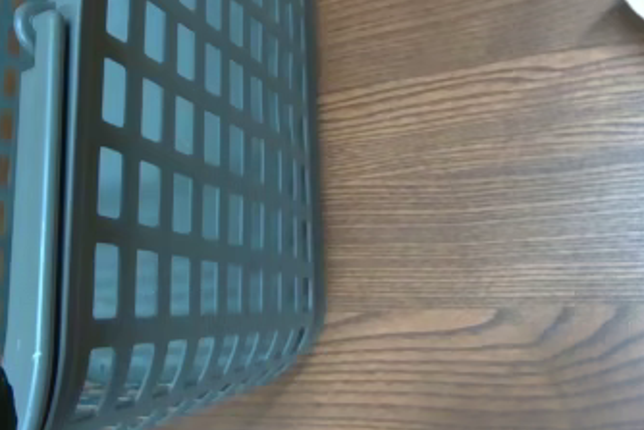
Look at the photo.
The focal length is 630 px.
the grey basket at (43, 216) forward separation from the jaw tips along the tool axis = 9.2 centimeters
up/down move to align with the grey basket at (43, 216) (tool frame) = 2.0 centimeters down
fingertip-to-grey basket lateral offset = 8.5 centimeters left
